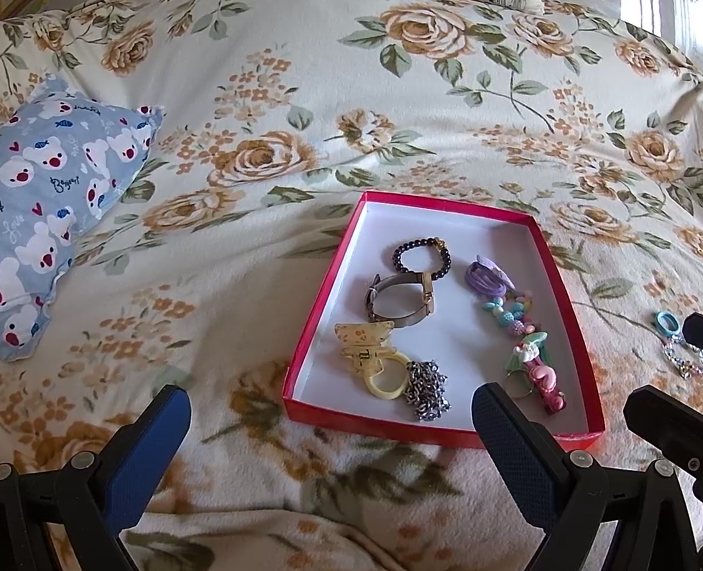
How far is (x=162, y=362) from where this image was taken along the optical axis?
0.272 metres

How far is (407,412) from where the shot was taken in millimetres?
216

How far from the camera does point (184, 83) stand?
52.7 cm

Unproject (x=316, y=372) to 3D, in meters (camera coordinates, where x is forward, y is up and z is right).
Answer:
(0.241, -0.063, -0.024)

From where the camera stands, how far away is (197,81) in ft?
1.718

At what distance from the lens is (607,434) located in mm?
180

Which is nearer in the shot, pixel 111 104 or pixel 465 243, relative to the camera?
pixel 465 243

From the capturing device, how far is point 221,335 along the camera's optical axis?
0.290 metres

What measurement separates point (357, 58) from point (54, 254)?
584 millimetres

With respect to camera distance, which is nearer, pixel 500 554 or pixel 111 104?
pixel 500 554

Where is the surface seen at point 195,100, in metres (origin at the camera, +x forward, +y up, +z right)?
(0.535, 0.354, -0.290)

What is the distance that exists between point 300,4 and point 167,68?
0.965 ft

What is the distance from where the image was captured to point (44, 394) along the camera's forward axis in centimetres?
23.0

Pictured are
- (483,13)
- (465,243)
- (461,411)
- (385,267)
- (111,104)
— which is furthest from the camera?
(111,104)

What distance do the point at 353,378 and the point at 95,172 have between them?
1.733ft

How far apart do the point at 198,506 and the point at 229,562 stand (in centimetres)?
4.9

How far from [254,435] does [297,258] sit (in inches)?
7.51

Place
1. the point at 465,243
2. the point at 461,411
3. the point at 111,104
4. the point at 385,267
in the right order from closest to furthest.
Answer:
the point at 461,411, the point at 385,267, the point at 465,243, the point at 111,104

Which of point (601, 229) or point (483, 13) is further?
point (483, 13)

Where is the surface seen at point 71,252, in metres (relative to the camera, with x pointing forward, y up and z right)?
(0.398, 0.052, -0.429)

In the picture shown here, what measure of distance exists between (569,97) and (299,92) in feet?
1.797

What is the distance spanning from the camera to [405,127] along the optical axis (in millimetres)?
567

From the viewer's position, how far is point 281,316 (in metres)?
0.289
